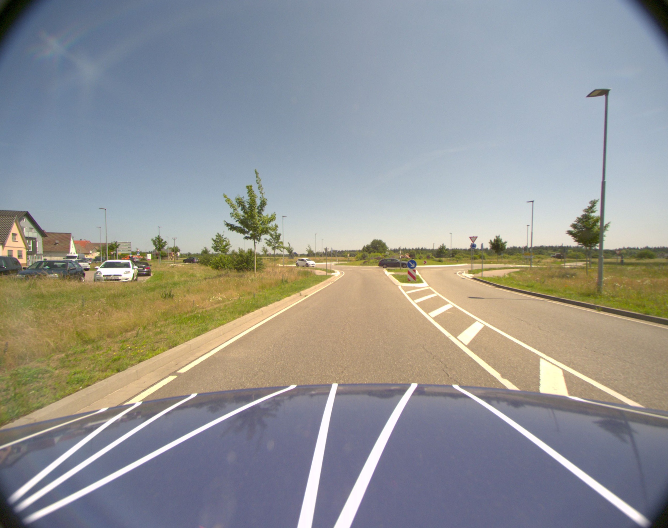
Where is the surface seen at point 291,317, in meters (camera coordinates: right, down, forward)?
(-1.36, 1.57, 7.27)

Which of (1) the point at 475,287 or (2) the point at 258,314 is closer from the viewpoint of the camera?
(2) the point at 258,314

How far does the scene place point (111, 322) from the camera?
5441 millimetres

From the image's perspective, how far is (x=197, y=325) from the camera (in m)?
5.82

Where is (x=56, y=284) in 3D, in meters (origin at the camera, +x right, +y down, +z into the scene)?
(-12.73, 0.81, 10.72)

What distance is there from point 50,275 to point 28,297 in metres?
3.28

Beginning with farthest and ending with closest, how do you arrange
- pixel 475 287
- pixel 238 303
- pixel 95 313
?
pixel 475 287
pixel 238 303
pixel 95 313

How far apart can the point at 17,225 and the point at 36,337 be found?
5708 cm

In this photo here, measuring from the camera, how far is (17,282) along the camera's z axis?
367 inches

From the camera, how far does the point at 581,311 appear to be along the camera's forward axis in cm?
830

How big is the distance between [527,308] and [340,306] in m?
6.76

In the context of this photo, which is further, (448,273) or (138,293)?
(448,273)

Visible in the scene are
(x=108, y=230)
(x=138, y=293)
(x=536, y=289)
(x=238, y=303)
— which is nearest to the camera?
(x=238, y=303)

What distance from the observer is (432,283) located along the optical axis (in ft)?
54.1

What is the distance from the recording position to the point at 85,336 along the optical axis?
4368mm

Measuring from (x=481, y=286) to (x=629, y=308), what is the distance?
24.6ft

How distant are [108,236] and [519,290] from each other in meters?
44.1

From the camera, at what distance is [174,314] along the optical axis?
6.55 m

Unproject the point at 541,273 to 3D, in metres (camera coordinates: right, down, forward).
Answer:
(17.36, 0.56, 19.79)

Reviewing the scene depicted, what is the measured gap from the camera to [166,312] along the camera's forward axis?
6.35 meters

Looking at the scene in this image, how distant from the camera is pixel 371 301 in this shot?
977cm

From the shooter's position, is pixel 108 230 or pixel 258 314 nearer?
pixel 258 314

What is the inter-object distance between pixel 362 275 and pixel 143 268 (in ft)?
67.9
